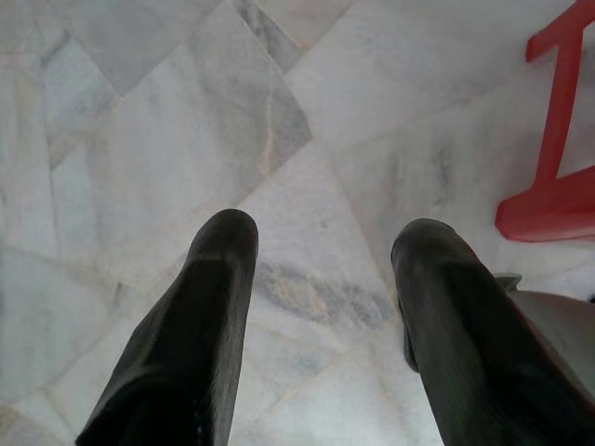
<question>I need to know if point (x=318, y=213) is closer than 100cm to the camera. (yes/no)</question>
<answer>yes</answer>
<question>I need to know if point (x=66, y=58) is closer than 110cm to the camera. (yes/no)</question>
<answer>yes</answer>
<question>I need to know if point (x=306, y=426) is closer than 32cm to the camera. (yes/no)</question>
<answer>no</answer>
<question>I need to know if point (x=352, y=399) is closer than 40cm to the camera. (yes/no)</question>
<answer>no</answer>
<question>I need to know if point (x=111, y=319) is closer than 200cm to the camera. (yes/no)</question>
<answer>yes</answer>
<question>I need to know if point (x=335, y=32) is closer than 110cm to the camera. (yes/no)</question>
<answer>yes</answer>
